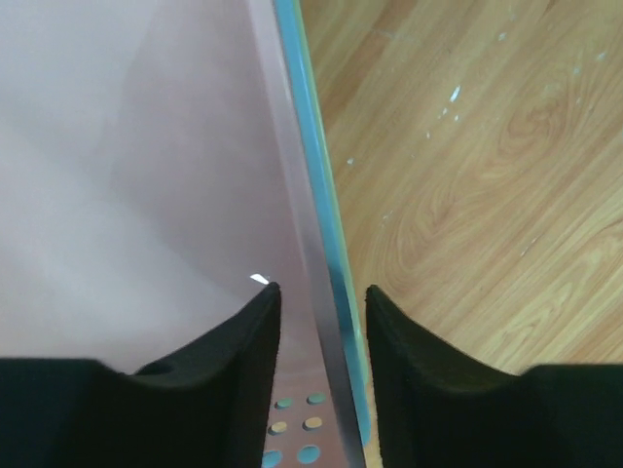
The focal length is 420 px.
The camera's distance to the spot at <529, 95> comes out to 0.232 meters.
The camera sees the spot at <410, 305> at a depth of 0.269 meters.
In camera coordinates, the spot at <383, 152> has a depth of 0.248 meters.
